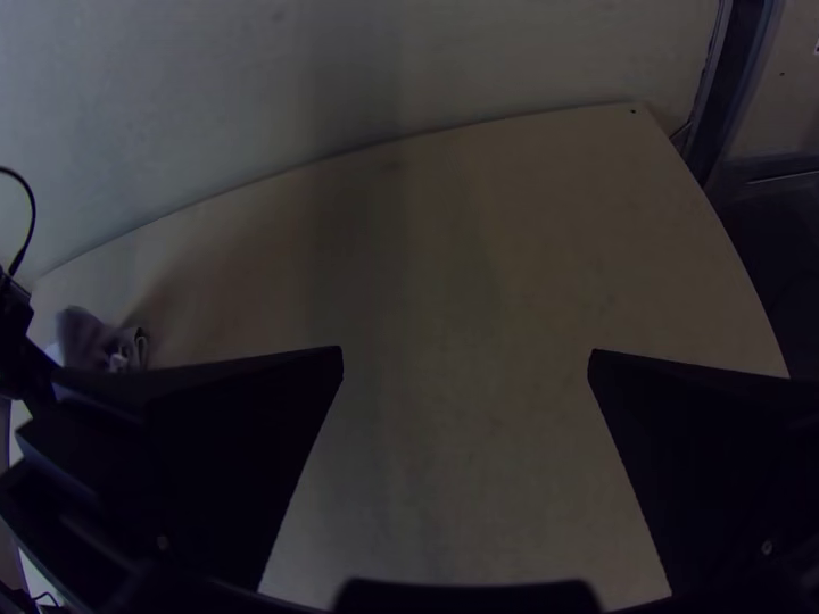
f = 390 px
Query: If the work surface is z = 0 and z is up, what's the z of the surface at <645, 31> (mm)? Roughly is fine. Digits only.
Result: 93
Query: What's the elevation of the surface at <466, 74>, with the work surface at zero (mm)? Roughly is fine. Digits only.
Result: 60
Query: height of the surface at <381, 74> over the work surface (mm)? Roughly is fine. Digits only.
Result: 82
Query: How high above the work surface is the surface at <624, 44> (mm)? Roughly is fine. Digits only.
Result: 76
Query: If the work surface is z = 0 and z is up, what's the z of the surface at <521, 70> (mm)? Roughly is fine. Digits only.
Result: 54
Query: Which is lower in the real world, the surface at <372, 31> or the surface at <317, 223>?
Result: surface at <317, 223>
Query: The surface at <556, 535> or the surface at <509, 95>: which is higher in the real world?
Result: surface at <509, 95>
